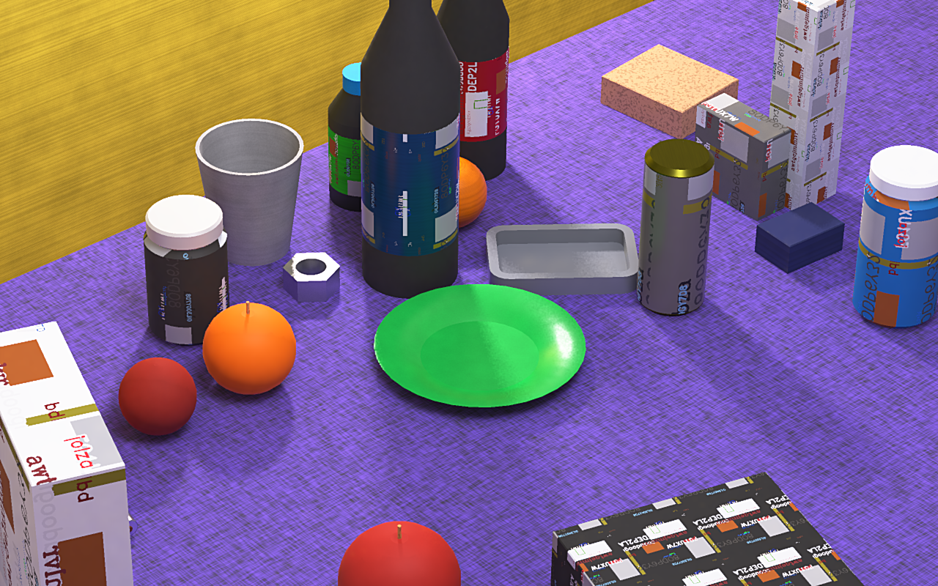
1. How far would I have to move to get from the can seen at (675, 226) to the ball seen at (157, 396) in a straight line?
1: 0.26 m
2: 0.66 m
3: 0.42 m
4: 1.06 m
3
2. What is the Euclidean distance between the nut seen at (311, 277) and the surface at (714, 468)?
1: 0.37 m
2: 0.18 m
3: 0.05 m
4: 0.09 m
1
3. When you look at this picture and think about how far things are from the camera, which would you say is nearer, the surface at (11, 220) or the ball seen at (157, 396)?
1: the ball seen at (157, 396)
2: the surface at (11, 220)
1
